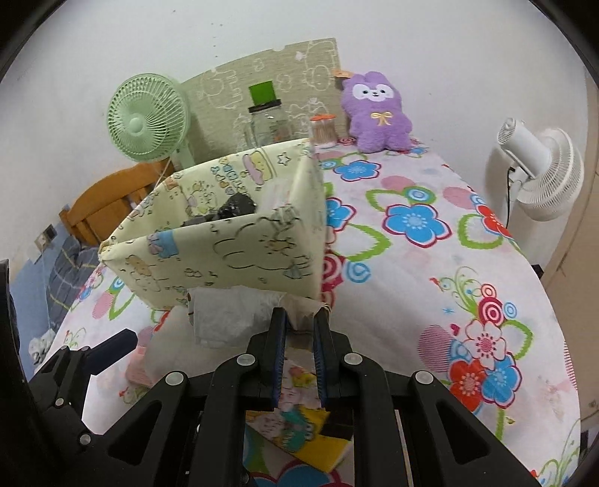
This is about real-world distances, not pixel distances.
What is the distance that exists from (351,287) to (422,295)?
6.2 centimetres

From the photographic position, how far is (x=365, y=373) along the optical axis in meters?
0.070

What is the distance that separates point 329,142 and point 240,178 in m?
0.328

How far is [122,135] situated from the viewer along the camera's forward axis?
34.9cm

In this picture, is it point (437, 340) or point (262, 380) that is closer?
point (262, 380)

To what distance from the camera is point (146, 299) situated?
19.4 centimetres

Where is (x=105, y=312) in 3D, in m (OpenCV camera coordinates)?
(-0.285, 0.082, 0.246)

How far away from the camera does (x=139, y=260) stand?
0.495 ft

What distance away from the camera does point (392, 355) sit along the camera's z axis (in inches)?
5.56

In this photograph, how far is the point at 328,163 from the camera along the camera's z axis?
16.51 inches

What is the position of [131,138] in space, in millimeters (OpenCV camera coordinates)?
(-354, -253, 347)

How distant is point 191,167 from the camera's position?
0.842ft

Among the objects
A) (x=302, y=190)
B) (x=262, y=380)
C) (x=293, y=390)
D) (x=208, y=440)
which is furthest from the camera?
(x=302, y=190)

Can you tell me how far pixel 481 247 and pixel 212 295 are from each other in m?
0.252

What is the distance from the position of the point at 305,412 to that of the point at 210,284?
11.3cm

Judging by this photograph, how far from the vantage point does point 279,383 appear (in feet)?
0.249

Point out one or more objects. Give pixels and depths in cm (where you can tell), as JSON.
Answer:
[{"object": "yellow cartoon packet", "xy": [302, 430], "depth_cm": 9.9}, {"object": "white fan", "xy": [542, 172]}, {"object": "purple plush", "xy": [378, 112], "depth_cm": 38.1}, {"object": "orange lid", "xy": [324, 117], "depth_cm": 43.2}, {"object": "desk", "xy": [431, 284], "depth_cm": 17.4}]

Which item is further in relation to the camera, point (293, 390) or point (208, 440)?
point (293, 390)
